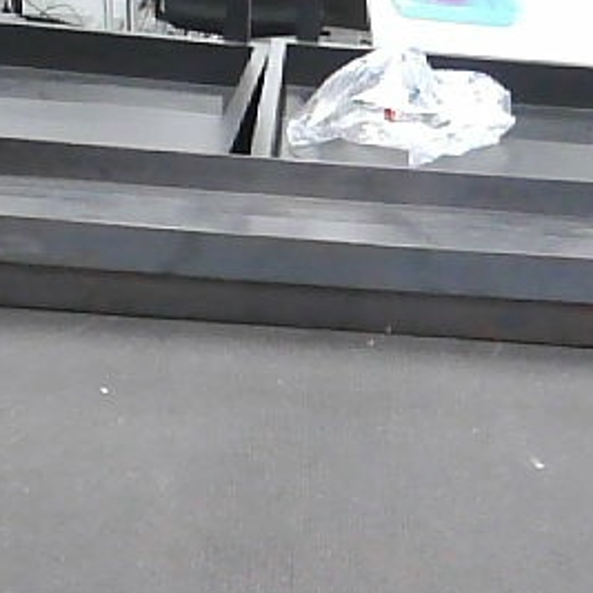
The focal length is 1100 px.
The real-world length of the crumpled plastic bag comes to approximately thirty-one centimetres.
